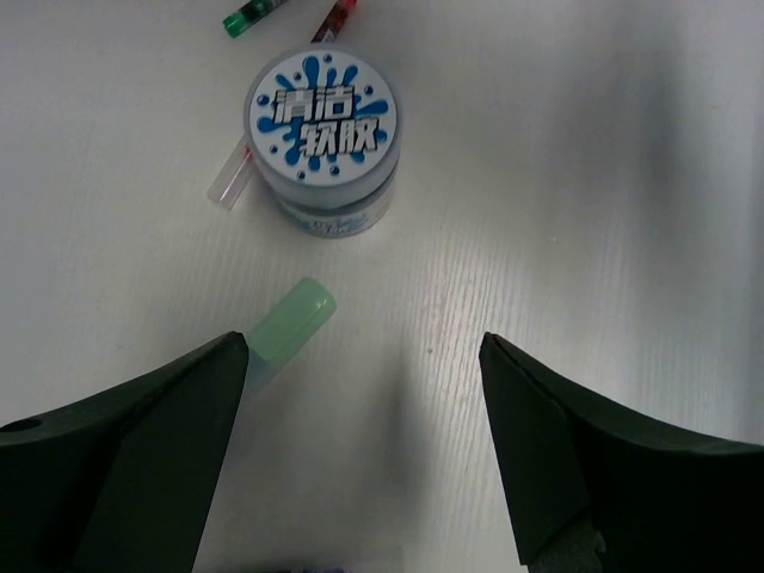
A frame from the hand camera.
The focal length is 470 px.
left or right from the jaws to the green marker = left
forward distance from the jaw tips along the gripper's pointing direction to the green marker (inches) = 2
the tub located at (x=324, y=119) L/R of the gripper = left
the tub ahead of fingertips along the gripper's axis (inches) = 3
